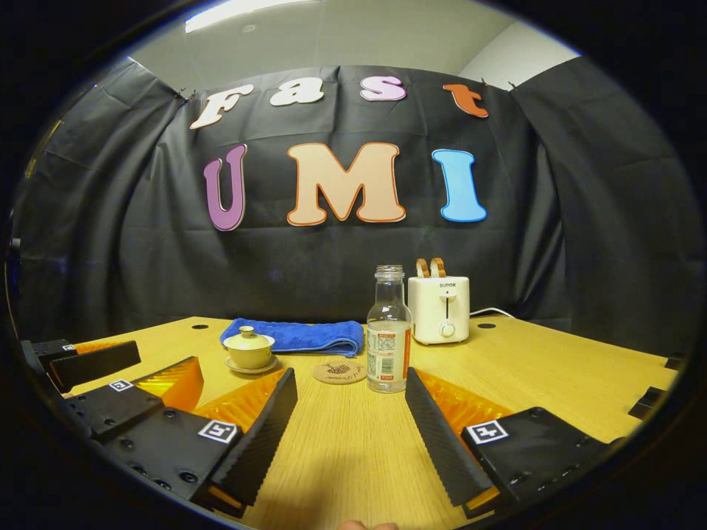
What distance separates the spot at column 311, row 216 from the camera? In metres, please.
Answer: I'd estimate 0.719 meters.
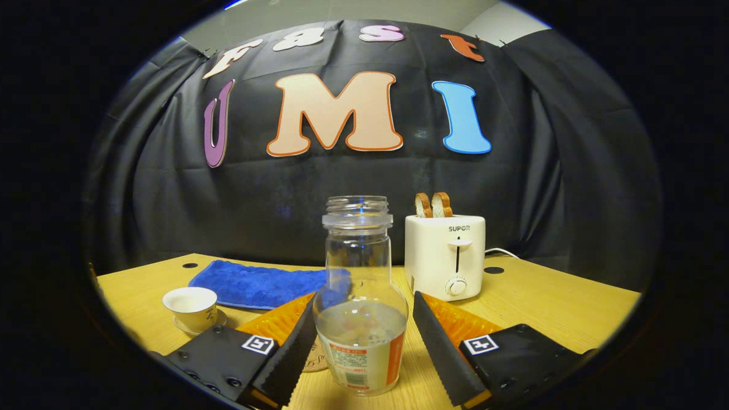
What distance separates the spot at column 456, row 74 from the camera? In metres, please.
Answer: I'd estimate 0.506 meters.
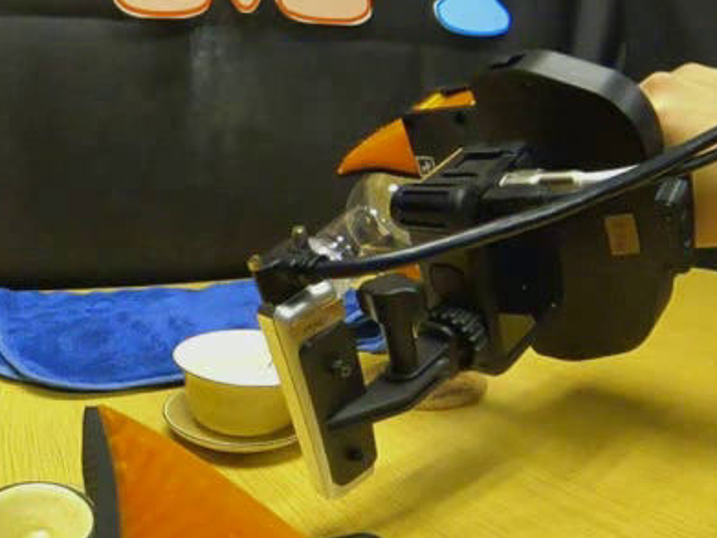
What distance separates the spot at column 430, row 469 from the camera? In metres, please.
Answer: I'd estimate 0.315 meters.
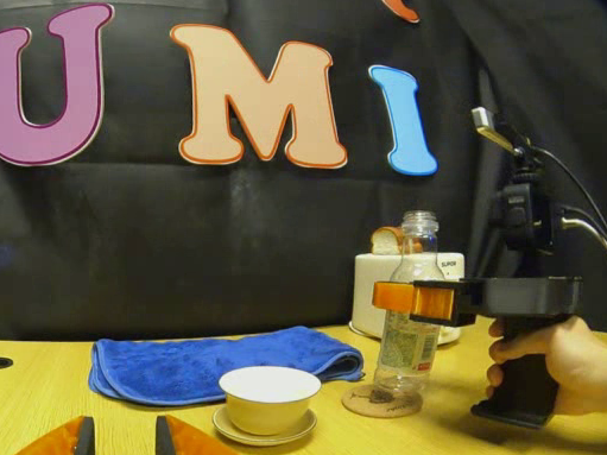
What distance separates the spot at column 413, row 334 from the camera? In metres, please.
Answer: I'd estimate 0.351 meters.
